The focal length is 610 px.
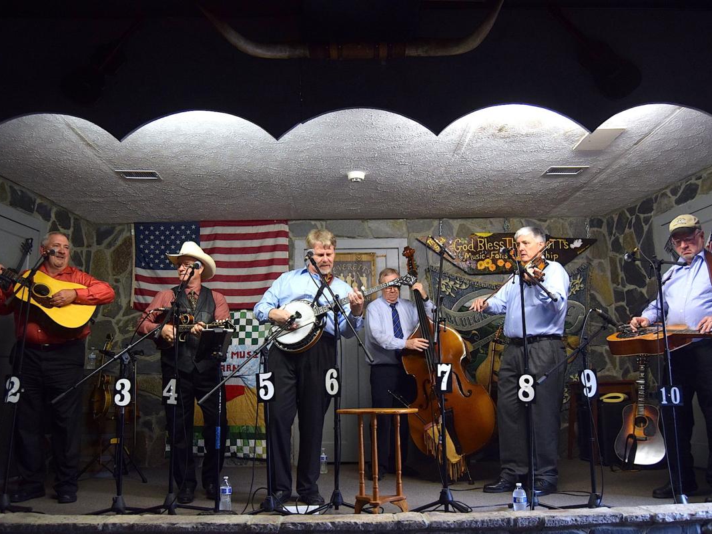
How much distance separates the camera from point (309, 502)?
3834 mm

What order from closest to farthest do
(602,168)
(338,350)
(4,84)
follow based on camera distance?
(4,84) → (602,168) → (338,350)

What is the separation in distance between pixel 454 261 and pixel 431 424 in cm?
269

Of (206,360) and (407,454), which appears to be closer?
(206,360)

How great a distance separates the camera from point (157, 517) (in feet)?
11.0

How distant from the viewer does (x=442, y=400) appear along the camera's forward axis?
3579mm

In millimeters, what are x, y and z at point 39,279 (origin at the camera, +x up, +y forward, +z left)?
(-90, 4475, 2320)

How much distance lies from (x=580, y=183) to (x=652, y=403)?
7.82ft

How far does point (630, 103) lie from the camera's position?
3.42 meters

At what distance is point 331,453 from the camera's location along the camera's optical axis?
263 inches

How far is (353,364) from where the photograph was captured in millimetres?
6817

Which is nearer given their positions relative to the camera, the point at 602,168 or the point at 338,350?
the point at 602,168

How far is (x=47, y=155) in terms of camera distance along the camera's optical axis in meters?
5.01

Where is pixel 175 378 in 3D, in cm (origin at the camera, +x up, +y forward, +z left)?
(-69, 380, 112)

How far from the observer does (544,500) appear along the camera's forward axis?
4.05 m

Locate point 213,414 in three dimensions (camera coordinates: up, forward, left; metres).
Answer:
(-1.07, 4.42, 1.03)

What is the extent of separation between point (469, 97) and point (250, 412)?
4484mm

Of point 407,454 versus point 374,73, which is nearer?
point 374,73

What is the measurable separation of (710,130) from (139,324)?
4547 mm

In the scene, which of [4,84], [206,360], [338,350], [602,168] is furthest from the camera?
[338,350]

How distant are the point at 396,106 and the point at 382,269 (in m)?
3.70

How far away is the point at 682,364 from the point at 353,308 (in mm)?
2431

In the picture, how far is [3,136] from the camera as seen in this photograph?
15.1 ft
